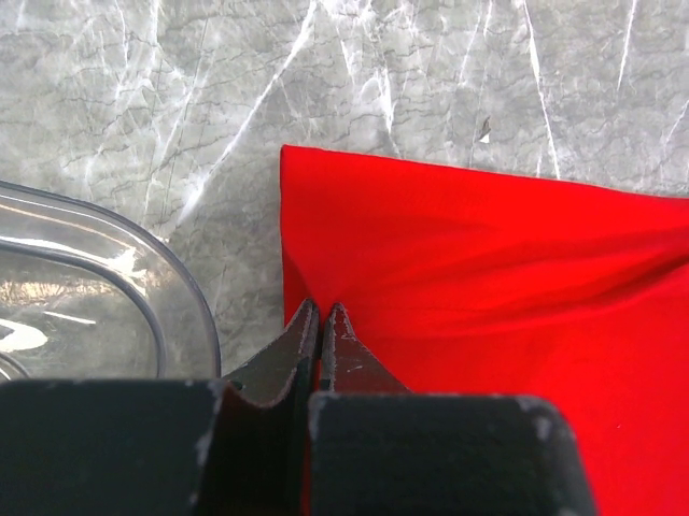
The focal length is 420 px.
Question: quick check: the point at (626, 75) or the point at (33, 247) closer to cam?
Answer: The point at (33, 247)

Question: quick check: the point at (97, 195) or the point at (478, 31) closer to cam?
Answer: The point at (97, 195)

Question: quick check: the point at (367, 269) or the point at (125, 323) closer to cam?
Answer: The point at (125, 323)

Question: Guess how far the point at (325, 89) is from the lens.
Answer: ~20.5 cm

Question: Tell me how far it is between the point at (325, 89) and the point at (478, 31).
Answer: ~9.8 cm

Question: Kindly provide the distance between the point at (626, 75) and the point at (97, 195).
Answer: ~31.1 cm

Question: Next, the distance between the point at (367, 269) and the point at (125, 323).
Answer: ~11.1 cm

